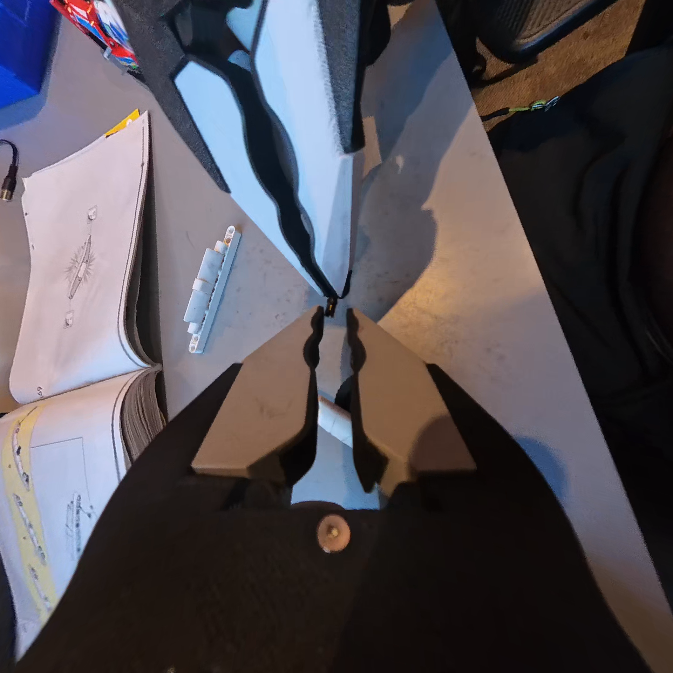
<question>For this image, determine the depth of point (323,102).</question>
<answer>about 0.088 meters</answer>
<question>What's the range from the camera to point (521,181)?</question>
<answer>about 0.234 meters</answer>
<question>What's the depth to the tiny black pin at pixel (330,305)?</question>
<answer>about 0.152 meters</answer>
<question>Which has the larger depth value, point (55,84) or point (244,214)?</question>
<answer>point (55,84)</answer>
